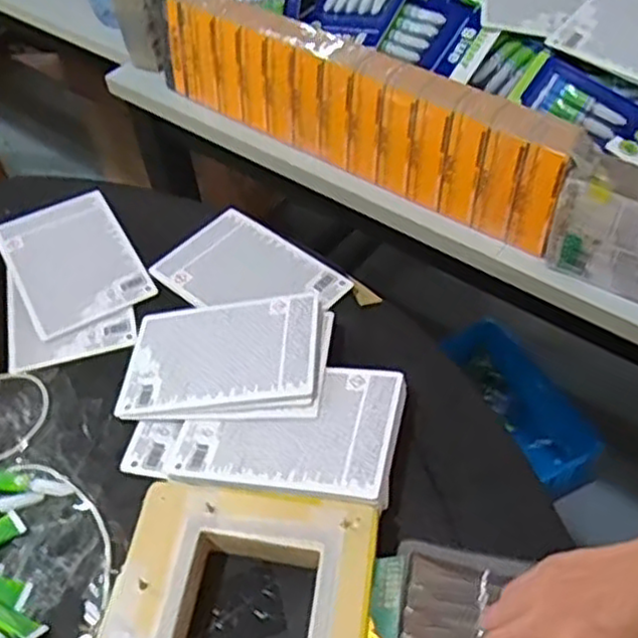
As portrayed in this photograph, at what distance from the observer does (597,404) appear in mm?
1497

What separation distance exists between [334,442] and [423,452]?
0.240 feet

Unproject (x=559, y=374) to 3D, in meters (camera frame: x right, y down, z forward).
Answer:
(0.496, 0.116, 1.503)

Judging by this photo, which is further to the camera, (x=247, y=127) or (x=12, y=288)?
(x=247, y=127)

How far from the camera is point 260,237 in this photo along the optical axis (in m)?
0.74

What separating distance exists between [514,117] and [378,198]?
0.17m

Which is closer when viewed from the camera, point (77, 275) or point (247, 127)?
point (77, 275)

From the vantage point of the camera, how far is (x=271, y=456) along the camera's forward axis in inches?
21.79

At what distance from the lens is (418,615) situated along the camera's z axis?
47.9 centimetres

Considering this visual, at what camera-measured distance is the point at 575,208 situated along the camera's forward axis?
0.63m

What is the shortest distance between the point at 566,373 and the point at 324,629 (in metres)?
1.15

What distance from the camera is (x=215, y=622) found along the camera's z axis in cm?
50.5

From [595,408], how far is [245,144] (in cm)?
100.2

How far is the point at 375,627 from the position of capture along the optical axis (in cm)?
45.8

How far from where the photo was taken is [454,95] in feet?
2.23

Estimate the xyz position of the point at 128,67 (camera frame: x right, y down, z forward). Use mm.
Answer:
(-248, -326, 964)

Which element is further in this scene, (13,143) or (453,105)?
(13,143)

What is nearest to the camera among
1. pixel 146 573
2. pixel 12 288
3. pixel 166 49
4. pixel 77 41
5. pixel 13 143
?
pixel 146 573

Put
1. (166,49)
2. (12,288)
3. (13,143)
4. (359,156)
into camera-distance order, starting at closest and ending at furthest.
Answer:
(12,288) → (359,156) → (166,49) → (13,143)

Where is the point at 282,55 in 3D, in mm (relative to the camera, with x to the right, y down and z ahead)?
(-38, -274, 772)

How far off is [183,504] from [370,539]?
0.446 feet

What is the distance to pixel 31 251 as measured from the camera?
2.404 feet

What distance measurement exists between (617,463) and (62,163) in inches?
69.28
